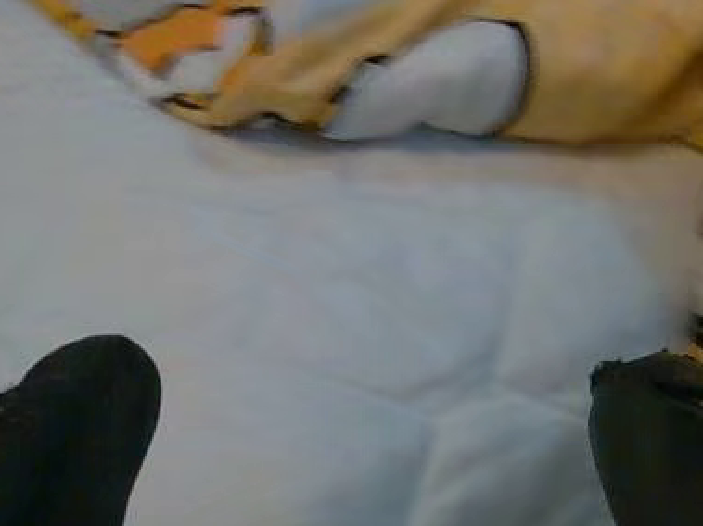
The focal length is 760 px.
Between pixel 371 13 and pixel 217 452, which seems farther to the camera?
pixel 371 13

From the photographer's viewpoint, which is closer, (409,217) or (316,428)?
(316,428)

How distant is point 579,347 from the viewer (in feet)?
1.20

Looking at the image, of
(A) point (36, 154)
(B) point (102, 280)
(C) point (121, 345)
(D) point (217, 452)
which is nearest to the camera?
(C) point (121, 345)

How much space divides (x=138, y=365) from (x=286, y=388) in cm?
23.7

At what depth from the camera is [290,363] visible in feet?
1.10

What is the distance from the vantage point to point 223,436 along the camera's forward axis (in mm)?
313

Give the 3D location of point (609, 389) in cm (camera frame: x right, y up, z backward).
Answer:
(3.4, -1.7, -10.0)

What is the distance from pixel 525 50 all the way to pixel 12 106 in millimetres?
316

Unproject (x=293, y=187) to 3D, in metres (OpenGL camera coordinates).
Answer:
(-0.031, 0.039, -0.406)

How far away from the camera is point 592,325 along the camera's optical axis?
372mm

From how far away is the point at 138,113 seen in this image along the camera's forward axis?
0.46 m

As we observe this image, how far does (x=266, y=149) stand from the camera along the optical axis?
428 millimetres

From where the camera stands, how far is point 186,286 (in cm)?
36.4

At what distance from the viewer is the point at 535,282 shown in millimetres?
375

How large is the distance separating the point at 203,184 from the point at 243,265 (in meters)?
0.07

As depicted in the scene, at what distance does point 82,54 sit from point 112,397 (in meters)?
0.49

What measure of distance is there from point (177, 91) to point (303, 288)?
0.18 meters

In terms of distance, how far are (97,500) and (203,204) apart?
334mm

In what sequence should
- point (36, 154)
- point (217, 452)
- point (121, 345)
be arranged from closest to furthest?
point (121, 345)
point (217, 452)
point (36, 154)

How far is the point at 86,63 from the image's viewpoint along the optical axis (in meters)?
0.51

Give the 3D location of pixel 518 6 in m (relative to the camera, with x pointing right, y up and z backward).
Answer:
(0.088, 0.135, -0.415)

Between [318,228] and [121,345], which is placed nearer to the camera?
[121,345]
